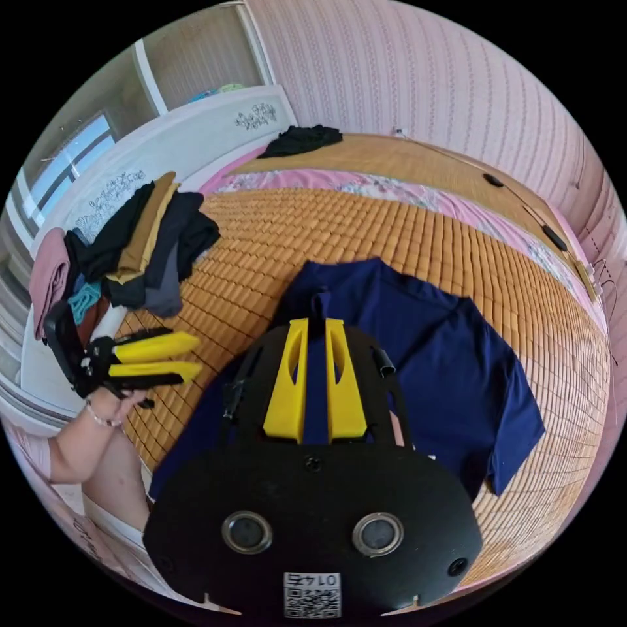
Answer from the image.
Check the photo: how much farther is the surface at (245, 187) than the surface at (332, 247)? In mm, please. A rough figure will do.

261 mm

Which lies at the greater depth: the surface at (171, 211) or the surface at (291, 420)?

The surface at (171, 211)

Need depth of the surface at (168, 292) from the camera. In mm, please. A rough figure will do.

355 mm

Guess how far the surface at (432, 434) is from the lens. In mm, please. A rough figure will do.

197 mm

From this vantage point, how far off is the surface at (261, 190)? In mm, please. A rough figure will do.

589 mm

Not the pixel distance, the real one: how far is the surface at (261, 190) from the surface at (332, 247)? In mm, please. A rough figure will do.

472 mm

